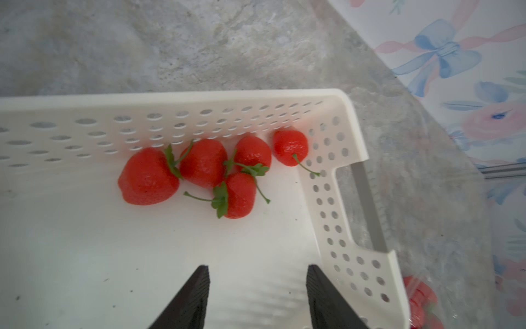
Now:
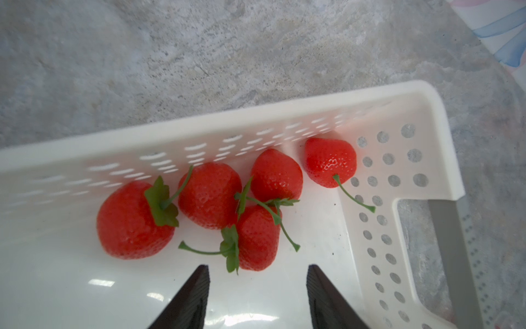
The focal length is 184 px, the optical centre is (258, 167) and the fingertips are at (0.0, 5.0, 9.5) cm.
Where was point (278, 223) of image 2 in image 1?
[254, 184]
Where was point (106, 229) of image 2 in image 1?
[133, 174]
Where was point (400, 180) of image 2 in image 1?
[334, 155]
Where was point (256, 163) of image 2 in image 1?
[238, 143]
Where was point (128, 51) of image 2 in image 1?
[142, 60]
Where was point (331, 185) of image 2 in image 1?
[292, 164]
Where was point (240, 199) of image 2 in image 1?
[227, 164]
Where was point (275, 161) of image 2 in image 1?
[252, 140]
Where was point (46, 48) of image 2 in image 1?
[81, 51]
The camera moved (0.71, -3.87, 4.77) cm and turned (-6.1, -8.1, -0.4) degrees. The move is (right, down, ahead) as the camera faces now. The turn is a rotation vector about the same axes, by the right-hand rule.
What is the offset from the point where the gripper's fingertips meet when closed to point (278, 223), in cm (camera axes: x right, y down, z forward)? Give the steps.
In image 1: (254, 184)
Lens distortion: small
Without the rotation = (254, 184) rotated by (6.1, 8.1, 0.4) degrees = (280, 164)
Shift in y = 164 − 223 = -59 px
Pixels from centre = 164 − 167 = -3 px
Depth = (focal length × move down − pixels from centre × move ahead) / shift = (184 × (-3.87) − (-3) × 4.77) / (-59) = (-712.08 − (-14.31)) / (-59) = -697.77 / (-59) = 11.8 cm
Right of the camera ≈ 1.3 cm
Down from the camera ≈ 3.4 cm
From the fingertips = (right, down, depth) − fingertips = (1.3, 3.4, 11.8) − (0.0, 5.0, 9.5) = (1.3, -1.6, 2.3) cm
Between the fingers? no
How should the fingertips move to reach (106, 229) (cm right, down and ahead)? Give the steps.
In image 1: (133, 174)
Lens distortion: small
Without the rotation = (133, 174) rotated by (6.1, 8.1, 0.4) degrees = (168, 154)
Shift in y = 154 − 229 = -75 px
Pixels from centre = 154 − 167 = -13 px
Depth = (focal length × move down − pixels from centre × move ahead) / shift = (184 × (-3.87) − (-13) × 4.77) / (-75) = (-712.08 − (-62.01)) / (-75) = -650.07 / (-75) = 8.7 cm
Right of the camera ≈ -7.2 cm
Down from the camera ≈ 2.7 cm
From the fingertips = (right, down, depth) − fingertips = (-7.2, 2.7, 8.7) − (0.0, 5.0, 9.5) = (-7.2, -2.3, -0.8) cm
Between the fingers? no
